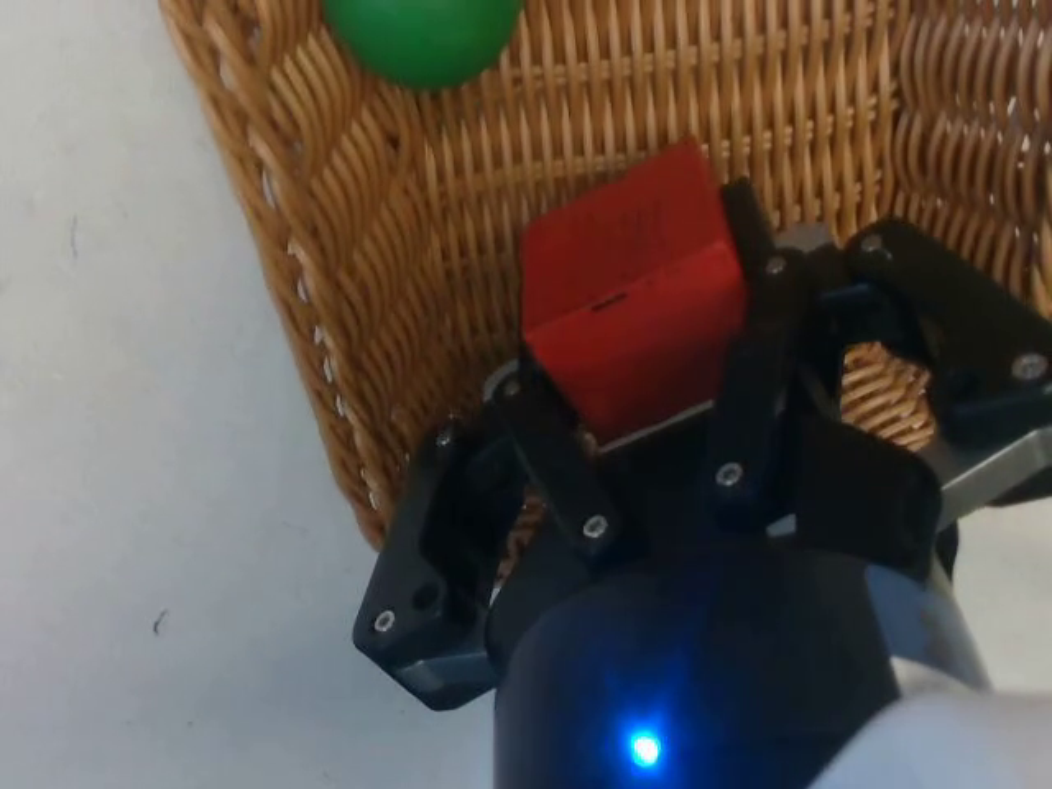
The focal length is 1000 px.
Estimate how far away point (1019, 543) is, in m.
0.394
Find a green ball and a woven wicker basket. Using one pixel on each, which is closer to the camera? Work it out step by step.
Green ball: at (424, 45), depth: about 21.0 cm
Woven wicker basket: at (388, 198), depth: about 25.8 cm
Compare the depths: 21.0 < 25.8
Closer to the camera: green ball
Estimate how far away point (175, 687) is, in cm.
42.8
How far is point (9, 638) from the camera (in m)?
0.403
